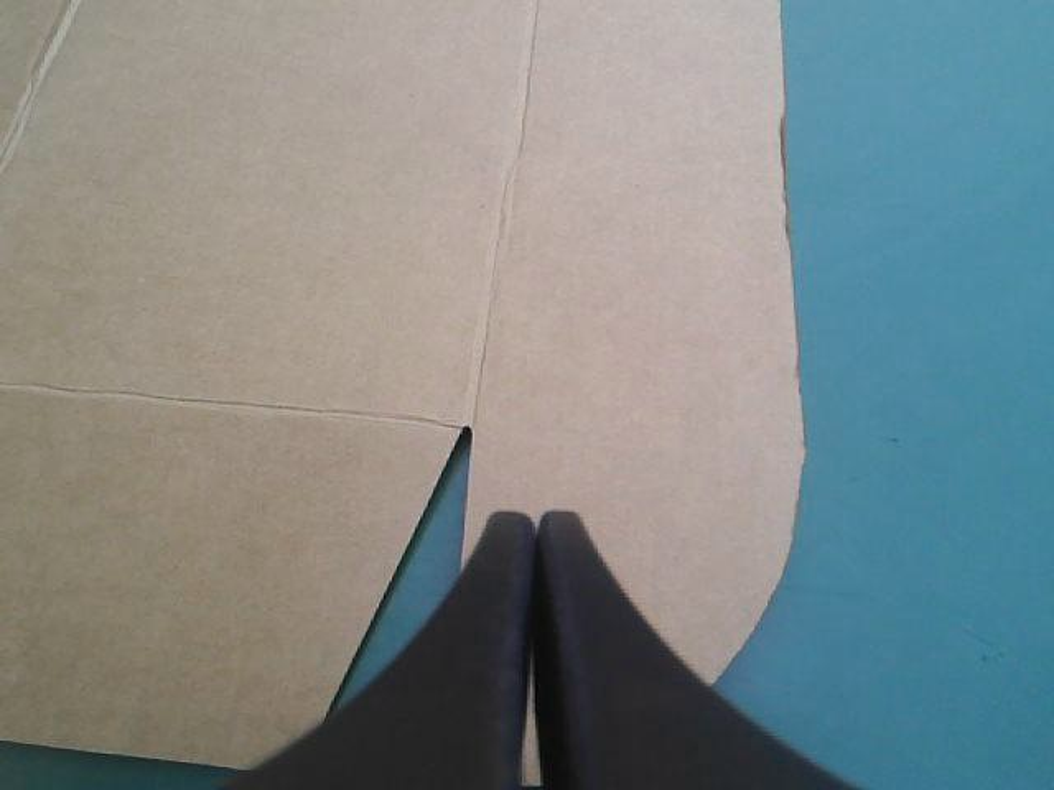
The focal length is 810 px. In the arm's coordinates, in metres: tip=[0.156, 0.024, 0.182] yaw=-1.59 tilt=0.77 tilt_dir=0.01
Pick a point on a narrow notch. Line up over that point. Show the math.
Narrow notch: pixel (433, 512)
Going straight down, the gripper lands at: (536, 632)
Error right in the image ≈ -0.030 m
Error up in the image ≈ 0.031 m
Image right, in the arm's axes = (cos(yaw), sin(yaw)) = (cos(-1.59), sin(-1.59)) = (-0.019, -1.000)
Image up, in the arm's axes = (-sin(yaw), cos(yaw)) = (1.000, -0.019)
Move = error right * image right + error up * image up = -0.030 * (-0.019, -1.000) + 0.031 * (1.000, -0.019) = (0.032, 0.029) m
Target = tip + move = (0.156, 0.024) + (0.032, 0.029) = (0.188, 0.053) m
Distance to move = sqrt(0.032^2 + 0.029^2) = 0.043 m
Lined up before the move (within 0.02 m)? 0.043 >= 0.02, so no
